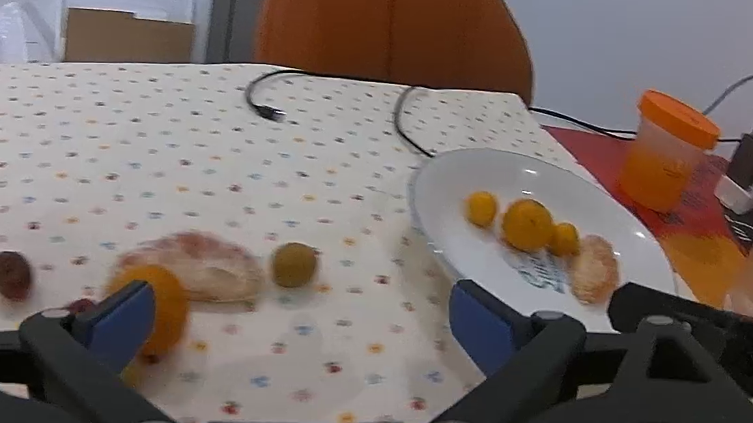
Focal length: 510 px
When the berry at (10, 275) and the small fruit at (293, 265) are compared by distance to the camera, the closer is the berry.
The segment joining the tabletop at (91, 155) and the berry at (10, 275) has a length of 5.8 in.
Comparing the tabletop at (91, 155) and the peeled segment at (208, 267), the more distant object is the tabletop.
